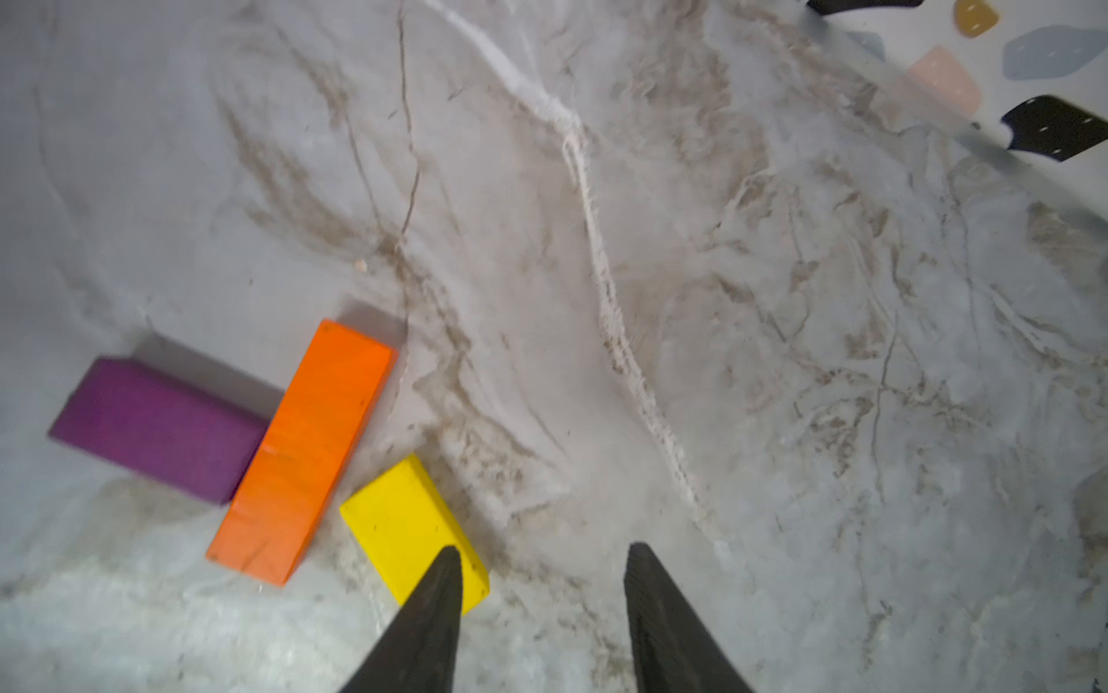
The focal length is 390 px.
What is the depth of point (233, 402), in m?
0.153
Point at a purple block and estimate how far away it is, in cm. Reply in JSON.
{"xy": [136, 417], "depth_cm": 13.5}
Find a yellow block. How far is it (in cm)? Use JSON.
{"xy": [398, 515], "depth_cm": 14.9}
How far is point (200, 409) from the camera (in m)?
0.139
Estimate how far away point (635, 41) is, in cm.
19.5
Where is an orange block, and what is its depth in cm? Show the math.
Pixel: (263, 537)
Opposite edges: (264, 436), (340, 473)
Apparent span = sqrt((340 - 264)**2 + (473 - 436)**2) = 85 px
Actual span ~ 3.0 cm
Depth = focal length * actual span / apparent span = 390 * 3.0 / 85 = 13.8 cm
